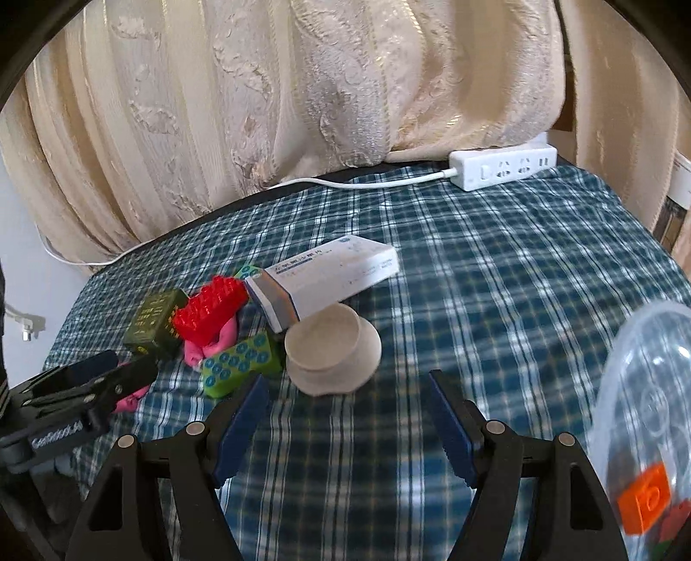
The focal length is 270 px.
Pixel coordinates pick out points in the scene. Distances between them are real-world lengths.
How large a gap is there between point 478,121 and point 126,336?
0.457m

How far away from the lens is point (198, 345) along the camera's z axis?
0.594 feet

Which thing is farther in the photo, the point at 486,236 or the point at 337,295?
the point at 486,236

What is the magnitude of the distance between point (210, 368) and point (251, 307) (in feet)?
0.233

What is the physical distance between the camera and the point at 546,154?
24.8 centimetres

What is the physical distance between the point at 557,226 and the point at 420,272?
165 mm

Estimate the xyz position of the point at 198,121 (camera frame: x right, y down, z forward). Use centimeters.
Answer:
(-23.2, -28.3, 29.3)

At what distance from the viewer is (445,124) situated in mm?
284

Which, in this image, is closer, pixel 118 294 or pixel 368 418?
pixel 368 418

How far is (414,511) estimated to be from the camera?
0.099 metres

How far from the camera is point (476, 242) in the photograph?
212mm

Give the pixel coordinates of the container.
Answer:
[648,389]

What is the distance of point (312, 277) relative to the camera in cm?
16.9

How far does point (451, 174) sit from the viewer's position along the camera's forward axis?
267 mm

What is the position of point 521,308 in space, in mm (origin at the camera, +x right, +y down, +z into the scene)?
(121, 3, 158)

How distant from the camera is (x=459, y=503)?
96 millimetres

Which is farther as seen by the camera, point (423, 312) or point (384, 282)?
point (384, 282)

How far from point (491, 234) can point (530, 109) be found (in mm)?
167
